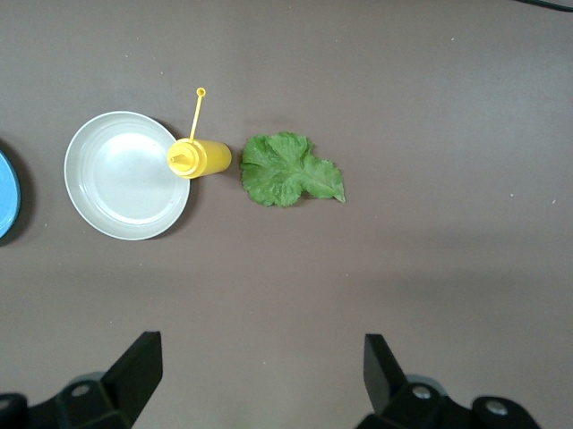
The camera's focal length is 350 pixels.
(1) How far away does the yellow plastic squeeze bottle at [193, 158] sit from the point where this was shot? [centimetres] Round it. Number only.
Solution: 39
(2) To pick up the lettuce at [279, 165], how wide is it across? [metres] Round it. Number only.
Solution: 0.14
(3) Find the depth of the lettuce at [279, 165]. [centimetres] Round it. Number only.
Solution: 52
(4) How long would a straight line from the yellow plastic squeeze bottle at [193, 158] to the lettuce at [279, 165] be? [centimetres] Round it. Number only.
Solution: 16
